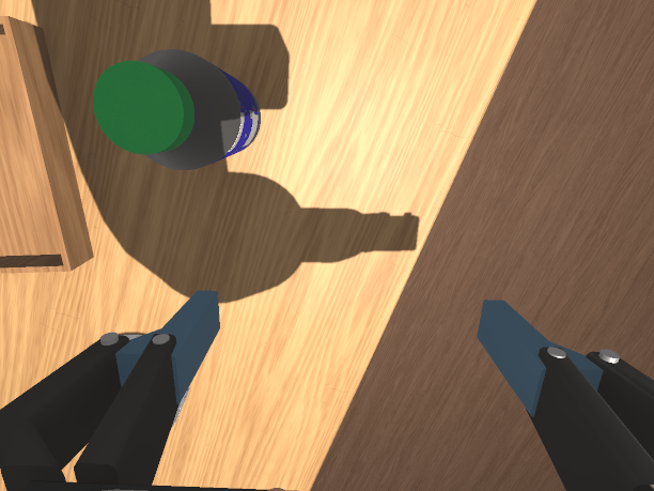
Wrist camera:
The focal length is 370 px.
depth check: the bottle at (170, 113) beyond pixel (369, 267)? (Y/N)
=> N
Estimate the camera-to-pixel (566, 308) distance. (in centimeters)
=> 108.0
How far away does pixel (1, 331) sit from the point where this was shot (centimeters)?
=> 29.2
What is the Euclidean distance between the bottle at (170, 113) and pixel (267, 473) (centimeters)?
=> 34.5
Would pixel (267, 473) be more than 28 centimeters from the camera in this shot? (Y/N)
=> Y
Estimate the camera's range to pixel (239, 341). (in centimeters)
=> 30.6
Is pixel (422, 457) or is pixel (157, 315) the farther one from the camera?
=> pixel (422, 457)
